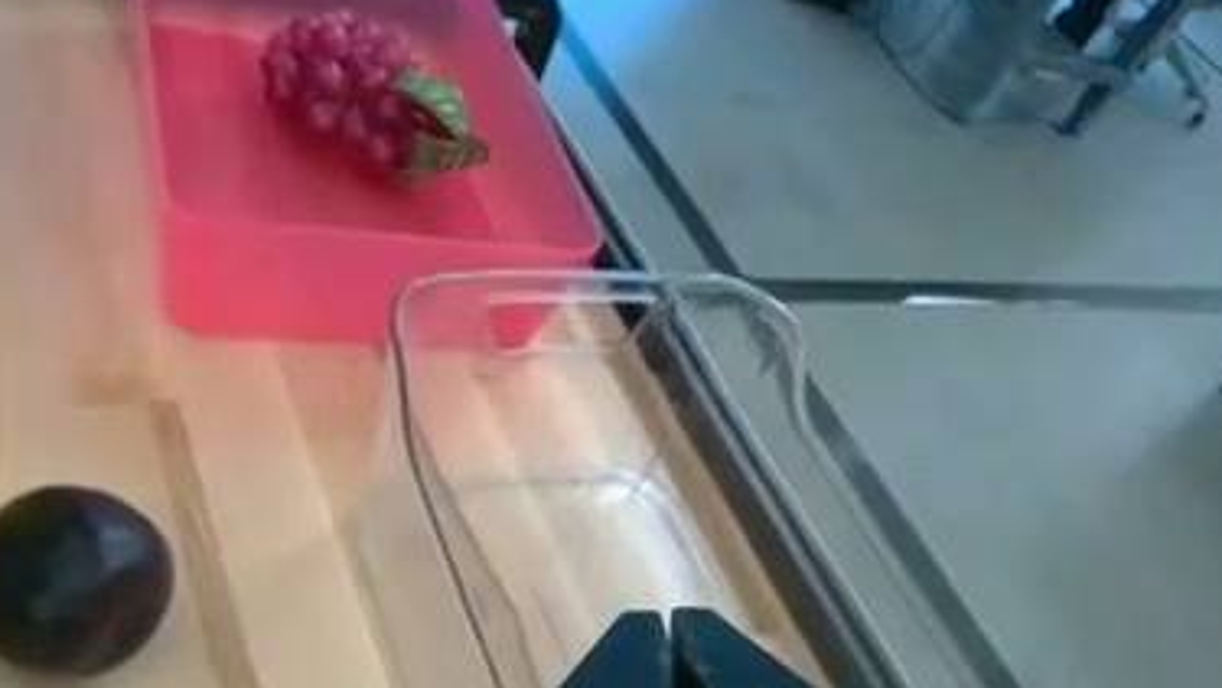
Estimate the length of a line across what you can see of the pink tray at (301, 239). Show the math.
True size ≈ 19.0 cm
Opposite edges: (150, 136), (539, 96)
Size in the image = √((539 - 150)² + (136 - 96)²) = 391 px
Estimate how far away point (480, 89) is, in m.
0.571
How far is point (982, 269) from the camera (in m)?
2.641
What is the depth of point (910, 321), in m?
2.353
